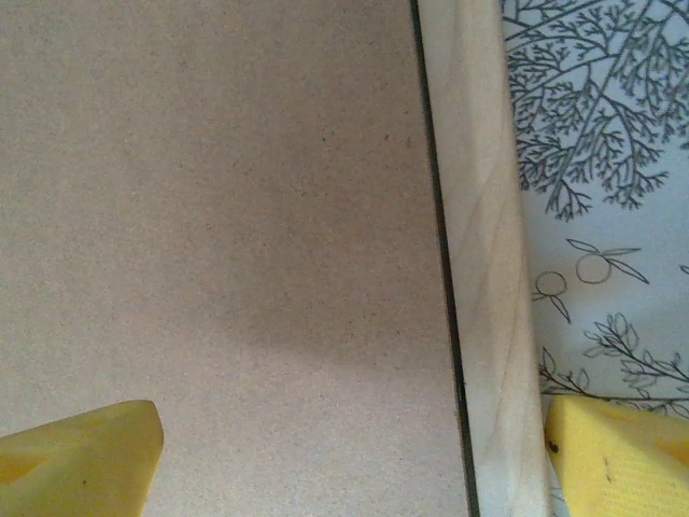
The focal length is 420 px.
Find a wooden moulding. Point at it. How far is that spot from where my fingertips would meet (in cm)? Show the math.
Where the fingertips would meet: at (352, 418), depth: about 9.3 cm
Wooden moulding: at (460, 29), depth: about 9.0 cm
Forward = object depth - fingertip depth = 9.0 - 9.3 = -0.3 cm
Right of the fingertips: about 2.3 cm
Down from the fingertips: about -8.5 cm
Total distance = sqrt(forward^2 + right^2 + down^2) = sqrt((-0.3)^2 + 2.3^2 + (-8.5)^2) = 8.8 cm
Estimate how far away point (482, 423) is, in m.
0.100
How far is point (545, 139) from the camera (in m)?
0.091
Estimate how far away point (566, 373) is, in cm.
9.6
